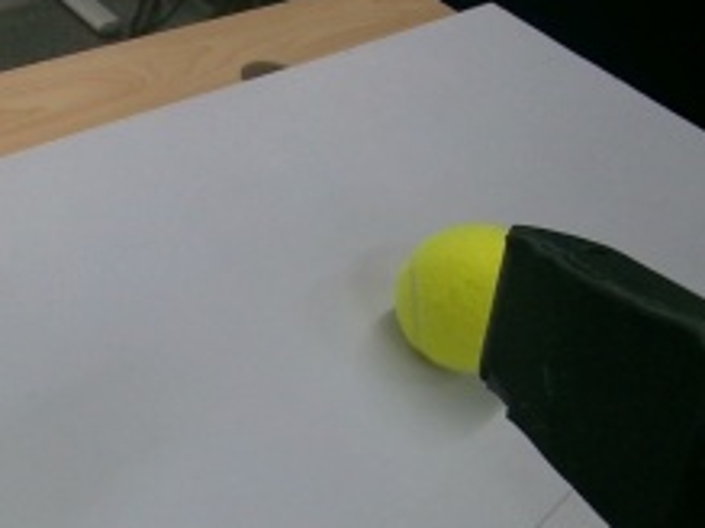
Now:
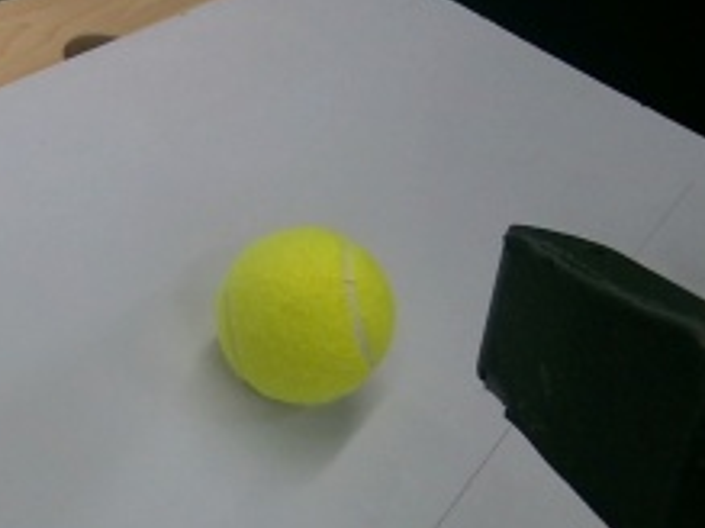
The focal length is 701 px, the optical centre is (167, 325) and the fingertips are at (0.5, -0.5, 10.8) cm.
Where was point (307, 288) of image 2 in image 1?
[489, 267]
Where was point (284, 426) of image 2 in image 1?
[447, 391]
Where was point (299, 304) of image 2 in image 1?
[481, 280]
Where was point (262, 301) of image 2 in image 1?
[448, 275]
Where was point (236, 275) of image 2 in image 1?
[422, 256]
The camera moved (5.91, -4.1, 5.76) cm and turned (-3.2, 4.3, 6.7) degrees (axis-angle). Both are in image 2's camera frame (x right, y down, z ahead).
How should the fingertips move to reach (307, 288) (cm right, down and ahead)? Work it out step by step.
Same point in image 1: (489, 267)
Lens distortion: small
Corrected for the turn = (489, 267) rotated by (3.2, -4.3, -6.7) degrees = (419, 196)
Parallax in x = 419 - 307 = 112 px
Pixels from centre = 419 - 167 = 252 px
Depth = (focal length * move right - pixels from centre * move ahead) / parallax = (701 * 5.91 - 252 * 5.76) / 112 = (4142.91 - 1451.52) / 112 = 2691.39 / 112 = 24.0 cm
Right of the camera = (x - centre x) * depth / focal length = (307 - 167) * 24.0 / 701 = 4.8 cm
Down from the camera = (y - centre y) * depth / focal length = (288 - 325) * 24.0 / 701 = -1.3 cm
Offset = (right, down, depth) - fingertips = (4.8, -1.3, 24.0) - (0.5, -0.5, 10.8) = (4.3, -0.8, 13.2) cm
Would closing now pinch that exact spot? no
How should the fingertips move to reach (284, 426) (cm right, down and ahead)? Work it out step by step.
Same point in image 1: (447, 391)
Lens distortion: small
Corrected for the turn = (447, 391) rotated by (3.2, -4.3, -6.7) degrees = (390, 321)
Parallax in x = 390 - 284 = 106 px
Pixels from centre = 390 - 167 = 223 px
Depth = (focal length * move right - pixels from centre * move ahead) / parallax = (701 * 5.91 - 223 * 5.76) / 106 = (4142.91 - 1284.48) / 106 = 2858.43 / 106 = 27.0 cm
Right of the camera = (x - centre x) * depth / focal length = (284 - 167) * 27.0 / 701 = 4.5 cm
Down from the camera = (y - centre y) * depth / focal length = (426 - 325) * 27.0 / 701 = 3.9 cm
Offset = (right, down, depth) - fingertips = (4.5, 3.9, 27.0) - (0.5, -0.5, 10.8) = (4.0, 4.4, 16.2) cm
Would closing now pinch that exact spot? no
